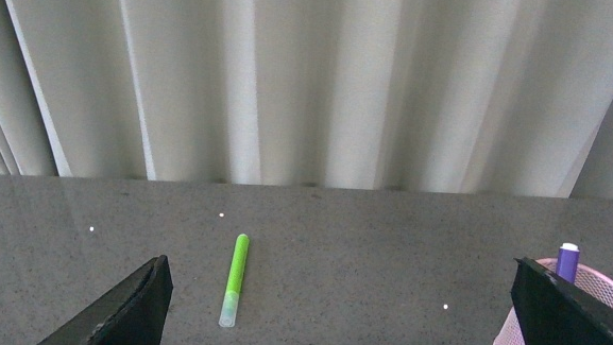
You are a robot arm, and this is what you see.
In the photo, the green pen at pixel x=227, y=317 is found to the left of the gripper.
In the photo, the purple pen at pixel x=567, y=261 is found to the right of the gripper.
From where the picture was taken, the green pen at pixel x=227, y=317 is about 17.1 inches away.
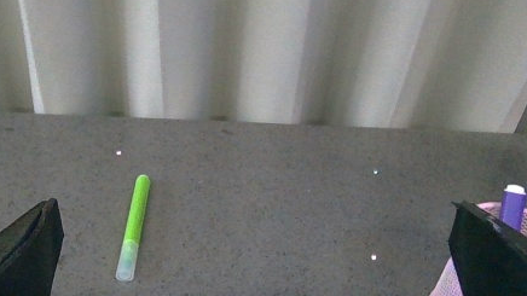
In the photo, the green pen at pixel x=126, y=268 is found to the left of the gripper.
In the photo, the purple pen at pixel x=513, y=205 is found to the right of the gripper.
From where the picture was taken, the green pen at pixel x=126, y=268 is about 17.0 inches away.
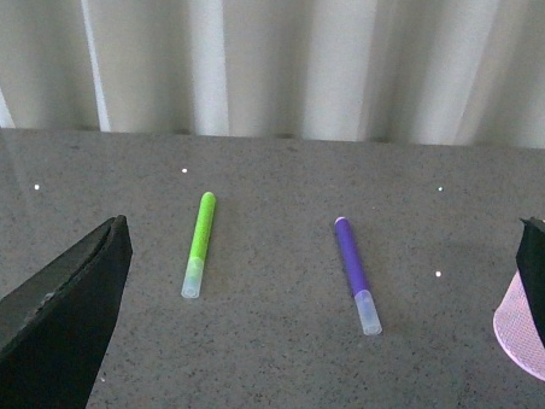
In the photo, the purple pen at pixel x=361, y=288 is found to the right of the gripper.
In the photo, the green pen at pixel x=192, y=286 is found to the left of the gripper.
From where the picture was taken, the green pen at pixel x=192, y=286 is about 17.0 inches away.
